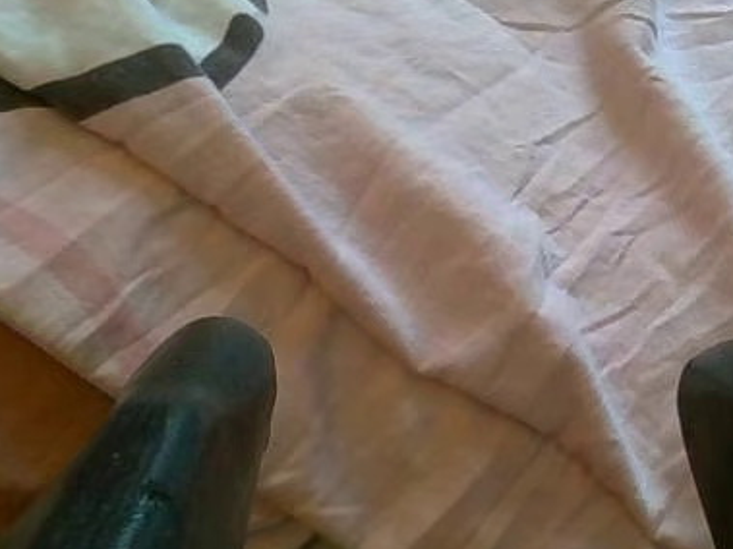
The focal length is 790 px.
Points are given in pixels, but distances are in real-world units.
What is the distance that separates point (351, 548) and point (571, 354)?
7.8 cm

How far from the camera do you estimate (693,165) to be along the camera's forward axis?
0.23m

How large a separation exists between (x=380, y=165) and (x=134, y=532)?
16.4 cm

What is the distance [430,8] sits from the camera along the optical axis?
10.48 inches

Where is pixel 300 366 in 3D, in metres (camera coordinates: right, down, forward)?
(-0.017, 0.024, 0.199)

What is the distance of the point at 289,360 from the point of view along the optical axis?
0.20 metres

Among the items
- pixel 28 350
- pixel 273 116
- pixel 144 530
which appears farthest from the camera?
pixel 273 116

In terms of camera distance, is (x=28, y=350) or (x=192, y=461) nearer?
(x=192, y=461)

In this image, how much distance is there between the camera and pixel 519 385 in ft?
0.66

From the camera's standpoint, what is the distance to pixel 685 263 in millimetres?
219

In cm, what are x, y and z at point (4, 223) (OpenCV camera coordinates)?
(-8.4, -1.2, 18.7)

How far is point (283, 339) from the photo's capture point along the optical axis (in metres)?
0.20

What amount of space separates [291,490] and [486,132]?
0.389 ft

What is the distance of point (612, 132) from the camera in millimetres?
244

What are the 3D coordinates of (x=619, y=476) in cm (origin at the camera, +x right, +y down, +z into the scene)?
(6.5, 5.2, 19.5)

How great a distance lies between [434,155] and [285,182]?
0.05 m

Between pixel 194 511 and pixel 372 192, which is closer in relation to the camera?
pixel 194 511

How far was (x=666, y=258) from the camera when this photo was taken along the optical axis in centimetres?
22.0

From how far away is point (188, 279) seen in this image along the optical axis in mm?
195

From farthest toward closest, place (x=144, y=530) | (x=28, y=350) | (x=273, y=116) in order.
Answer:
(x=273, y=116)
(x=28, y=350)
(x=144, y=530)

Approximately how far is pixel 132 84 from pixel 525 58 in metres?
0.13

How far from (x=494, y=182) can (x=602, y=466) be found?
8.5 centimetres

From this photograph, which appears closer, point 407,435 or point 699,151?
point 407,435
